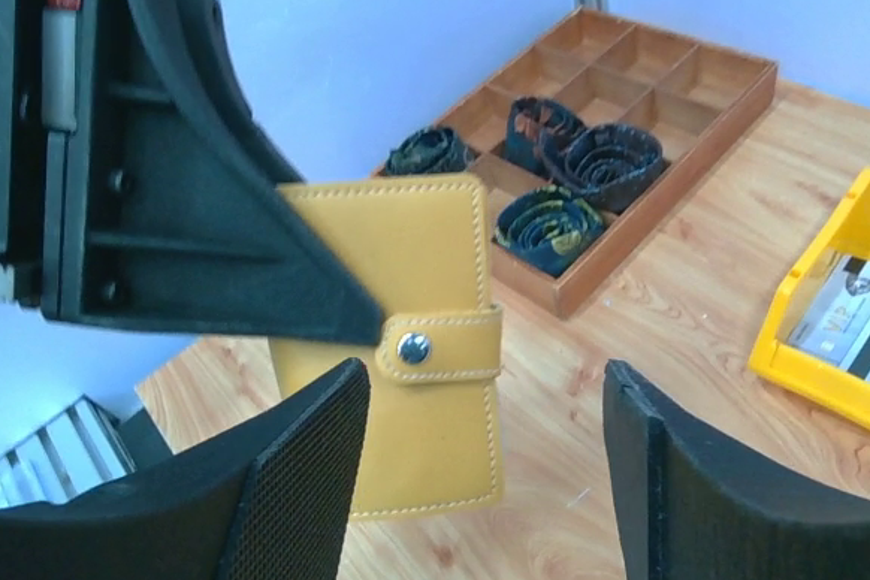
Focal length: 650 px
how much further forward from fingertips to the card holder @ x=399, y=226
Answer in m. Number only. 0.057
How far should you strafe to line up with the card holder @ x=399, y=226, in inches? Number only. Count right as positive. -1.1
